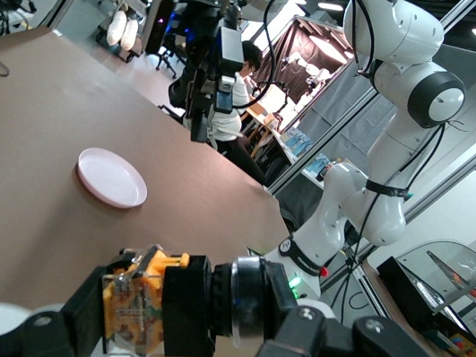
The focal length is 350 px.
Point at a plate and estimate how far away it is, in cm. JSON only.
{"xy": [111, 178], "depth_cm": 84.0}
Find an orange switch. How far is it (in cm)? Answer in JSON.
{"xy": [137, 300], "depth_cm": 13.6}
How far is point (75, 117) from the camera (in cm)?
96.3
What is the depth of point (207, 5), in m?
0.487
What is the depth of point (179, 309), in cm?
13.3
